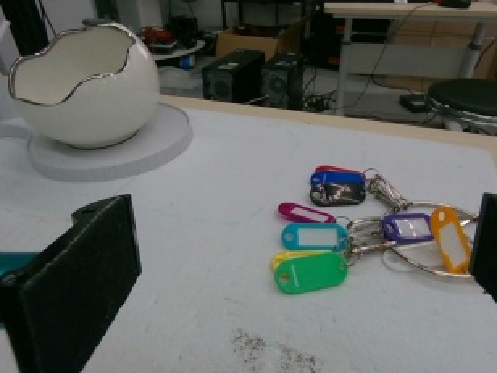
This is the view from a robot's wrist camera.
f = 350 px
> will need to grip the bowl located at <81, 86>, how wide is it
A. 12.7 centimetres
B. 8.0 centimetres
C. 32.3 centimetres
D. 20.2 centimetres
A. 12.7 centimetres
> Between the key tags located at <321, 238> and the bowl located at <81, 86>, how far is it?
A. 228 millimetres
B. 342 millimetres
A. 228 millimetres
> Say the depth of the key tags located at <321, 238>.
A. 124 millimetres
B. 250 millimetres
B. 250 millimetres
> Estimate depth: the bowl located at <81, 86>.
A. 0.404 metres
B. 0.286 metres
B. 0.286 metres
